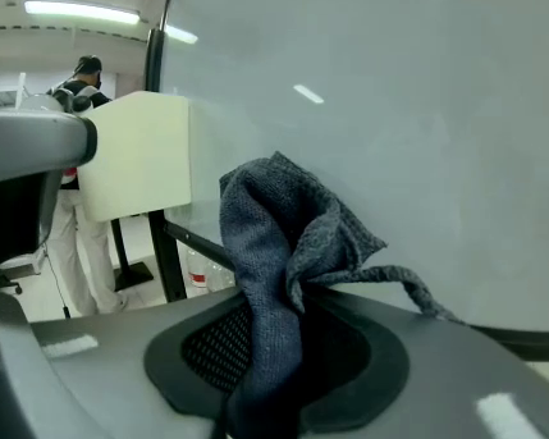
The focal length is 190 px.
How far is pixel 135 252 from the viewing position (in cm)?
132.3

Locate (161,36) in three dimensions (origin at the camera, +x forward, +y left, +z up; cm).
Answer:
(20.2, 18.3, 28.1)

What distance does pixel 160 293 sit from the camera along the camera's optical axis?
1046 millimetres

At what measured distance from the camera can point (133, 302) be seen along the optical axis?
0.953 meters

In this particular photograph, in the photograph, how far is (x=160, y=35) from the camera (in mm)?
200

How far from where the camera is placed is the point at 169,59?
0.683 feet

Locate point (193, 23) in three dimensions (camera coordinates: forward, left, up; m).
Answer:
(0.165, 0.107, 0.245)

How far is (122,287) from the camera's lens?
101.9 cm

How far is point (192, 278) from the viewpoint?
3.207 ft

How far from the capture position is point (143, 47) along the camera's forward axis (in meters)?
1.718

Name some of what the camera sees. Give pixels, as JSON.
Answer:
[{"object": "dark grey-blue cloth", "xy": [279, 292]}]
